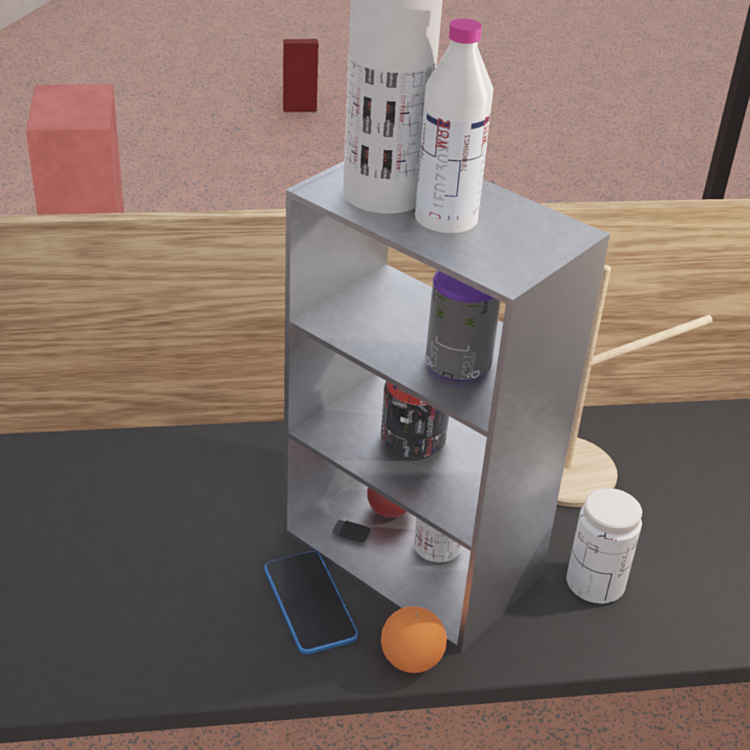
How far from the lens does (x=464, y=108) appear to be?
3.775 feet

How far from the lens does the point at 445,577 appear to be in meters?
1.535

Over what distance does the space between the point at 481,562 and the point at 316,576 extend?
0.250 metres

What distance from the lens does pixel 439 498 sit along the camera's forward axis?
4.617 ft

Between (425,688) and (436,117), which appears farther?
(425,688)

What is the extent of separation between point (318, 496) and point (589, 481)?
38.1cm

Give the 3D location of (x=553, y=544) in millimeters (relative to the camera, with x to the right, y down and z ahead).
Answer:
(236, 225, 1602)

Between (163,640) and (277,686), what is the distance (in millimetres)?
152

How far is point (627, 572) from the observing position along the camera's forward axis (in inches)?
59.13

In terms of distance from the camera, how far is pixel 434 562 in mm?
1556

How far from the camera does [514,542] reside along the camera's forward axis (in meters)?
1.426

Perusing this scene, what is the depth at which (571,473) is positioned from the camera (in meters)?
1.696

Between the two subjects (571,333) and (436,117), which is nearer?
(436,117)

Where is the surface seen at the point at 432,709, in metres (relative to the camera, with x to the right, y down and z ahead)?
(0.112, 0.651, 2.352)

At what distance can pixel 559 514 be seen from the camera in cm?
165.0

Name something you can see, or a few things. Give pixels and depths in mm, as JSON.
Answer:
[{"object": "phone", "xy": [310, 602], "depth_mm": 1489}, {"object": "bottle", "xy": [454, 134], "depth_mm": 1167}]

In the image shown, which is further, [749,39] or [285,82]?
[285,82]

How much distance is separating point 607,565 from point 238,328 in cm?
70.2
